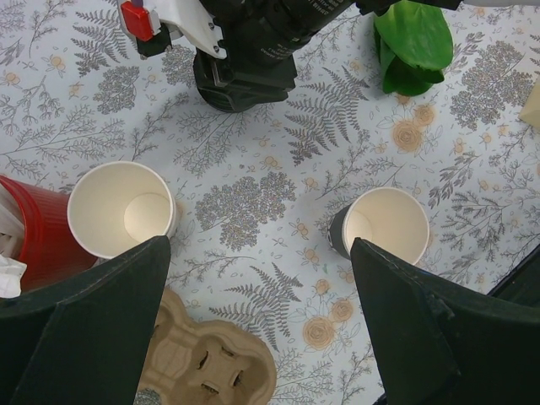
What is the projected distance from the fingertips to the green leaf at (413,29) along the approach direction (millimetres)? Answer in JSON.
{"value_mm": 341}

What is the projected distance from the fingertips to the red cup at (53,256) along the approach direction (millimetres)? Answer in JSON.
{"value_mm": 67}

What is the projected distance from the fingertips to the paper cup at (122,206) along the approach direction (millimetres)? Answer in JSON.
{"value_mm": 156}

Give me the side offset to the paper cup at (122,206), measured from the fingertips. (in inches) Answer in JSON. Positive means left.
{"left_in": 6.3}

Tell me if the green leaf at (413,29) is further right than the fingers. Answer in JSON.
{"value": true}

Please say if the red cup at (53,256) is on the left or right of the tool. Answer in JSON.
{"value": "left"}

